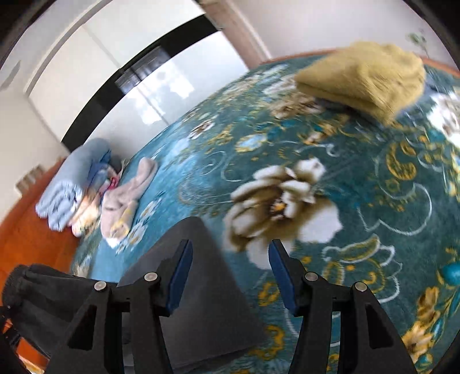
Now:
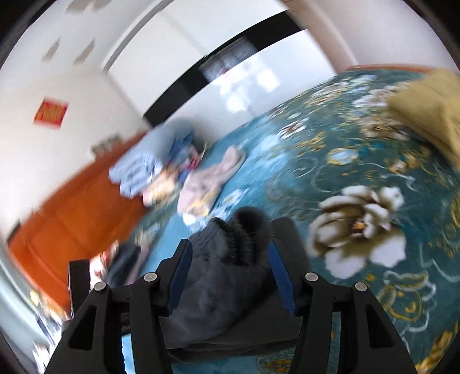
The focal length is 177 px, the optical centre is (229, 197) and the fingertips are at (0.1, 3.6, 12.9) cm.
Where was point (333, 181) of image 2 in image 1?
[243, 168]
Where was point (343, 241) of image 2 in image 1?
[263, 227]
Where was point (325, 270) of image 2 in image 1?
[249, 264]
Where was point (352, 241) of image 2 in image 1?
[273, 225]
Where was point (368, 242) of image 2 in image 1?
[293, 222]
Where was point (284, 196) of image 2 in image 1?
[195, 195]
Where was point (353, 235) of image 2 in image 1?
[273, 219]
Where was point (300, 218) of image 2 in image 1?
[212, 214]
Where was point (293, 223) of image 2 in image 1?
[204, 221]
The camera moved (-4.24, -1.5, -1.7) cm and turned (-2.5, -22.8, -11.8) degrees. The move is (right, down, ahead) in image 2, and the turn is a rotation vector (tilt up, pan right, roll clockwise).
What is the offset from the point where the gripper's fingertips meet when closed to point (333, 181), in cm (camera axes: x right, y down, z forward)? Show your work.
Same point in image 1: (243, 168)
Lens distortion: too large to triangulate
Depth ≈ 29.3 cm
Right of the camera ≈ 19.8 cm
Down from the camera ≈ -3.1 cm
From the fingertips = (right, down, depth) - fingertips = (19.8, -3.1, 29.3) - (0.1, 3.6, 12.9) = (19.7, -6.7, 16.4) cm
Is that point where the fingertips would close? no
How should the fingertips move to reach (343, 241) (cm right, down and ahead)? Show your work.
Same point in image 1: (263, 227)
Lens distortion: too large to triangulate
Depth ≈ 19.5 cm
Right of the camera ≈ 15.2 cm
Down from the camera ≈ 5.8 cm
From the fingertips = (right, down, depth) - fingertips = (15.2, 5.8, 19.5) - (0.1, 3.6, 12.9) = (15.1, 2.2, 6.6) cm
Is that point where the fingertips would close? no
